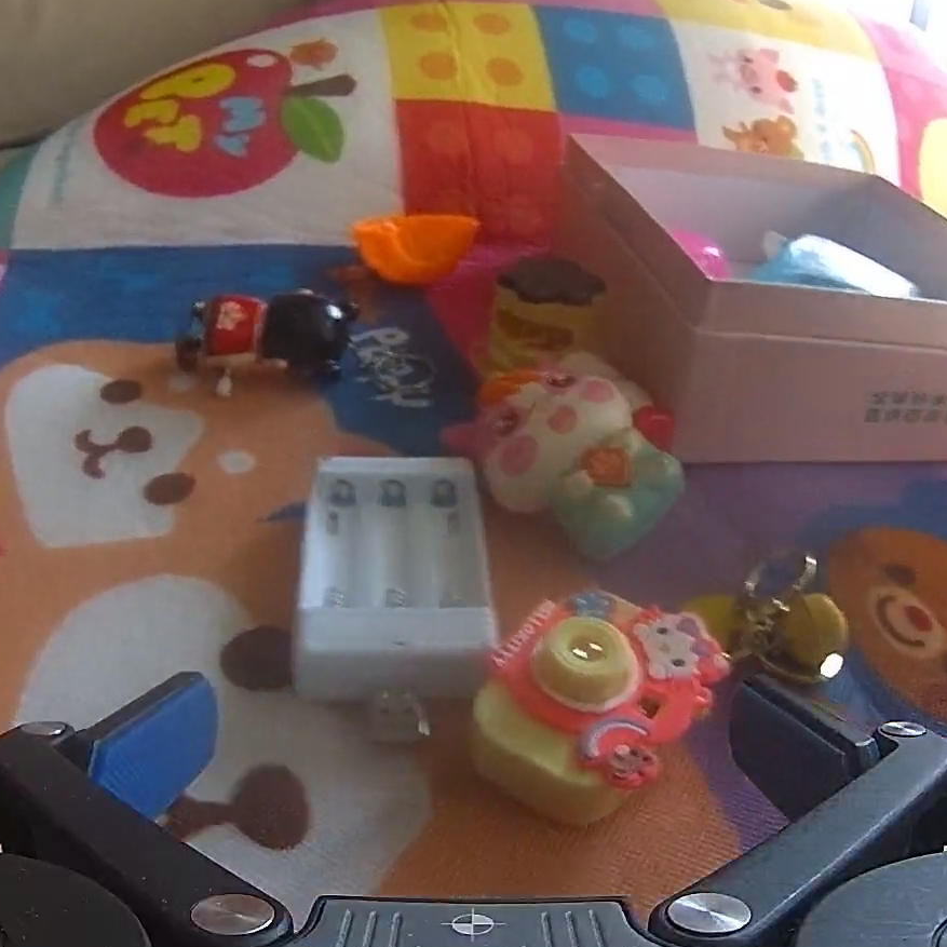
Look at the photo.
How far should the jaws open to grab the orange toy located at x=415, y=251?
0.050 m.

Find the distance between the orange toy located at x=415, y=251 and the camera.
0.347 m.

